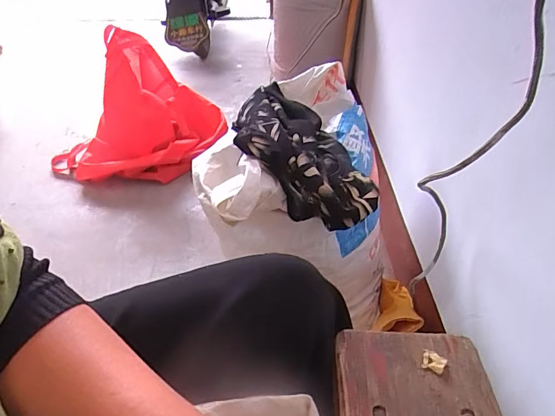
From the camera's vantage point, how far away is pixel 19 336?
0.812ft

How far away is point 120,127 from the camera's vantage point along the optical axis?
138.6cm

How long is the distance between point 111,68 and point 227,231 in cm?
90.4

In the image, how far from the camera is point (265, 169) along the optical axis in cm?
64.2

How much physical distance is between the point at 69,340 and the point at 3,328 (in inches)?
1.48

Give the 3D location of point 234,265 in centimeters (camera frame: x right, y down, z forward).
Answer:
(-4.3, 5.7, 42.1)

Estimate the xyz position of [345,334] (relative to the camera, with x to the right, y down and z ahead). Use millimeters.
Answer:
(67, 124, 414)

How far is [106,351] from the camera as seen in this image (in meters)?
0.256

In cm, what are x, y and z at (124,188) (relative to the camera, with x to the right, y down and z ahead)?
(-49.7, -6.3, 136.4)

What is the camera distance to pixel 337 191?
1.977ft

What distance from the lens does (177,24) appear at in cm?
225.3

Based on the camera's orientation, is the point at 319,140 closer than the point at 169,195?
Yes

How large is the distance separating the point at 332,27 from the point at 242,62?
1.107m

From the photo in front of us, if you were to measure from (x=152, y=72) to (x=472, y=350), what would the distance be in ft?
4.145

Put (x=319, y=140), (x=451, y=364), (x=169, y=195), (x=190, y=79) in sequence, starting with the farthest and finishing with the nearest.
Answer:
(x=190, y=79), (x=169, y=195), (x=319, y=140), (x=451, y=364)

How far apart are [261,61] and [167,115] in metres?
1.177

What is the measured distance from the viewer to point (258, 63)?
2.279 metres

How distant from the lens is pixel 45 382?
0.231 metres

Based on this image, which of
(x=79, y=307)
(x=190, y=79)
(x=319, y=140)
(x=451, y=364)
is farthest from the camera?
(x=190, y=79)

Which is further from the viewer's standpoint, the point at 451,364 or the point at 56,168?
the point at 56,168

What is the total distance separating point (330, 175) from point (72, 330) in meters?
0.436

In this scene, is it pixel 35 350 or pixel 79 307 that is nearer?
pixel 35 350

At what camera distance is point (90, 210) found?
4.230 ft
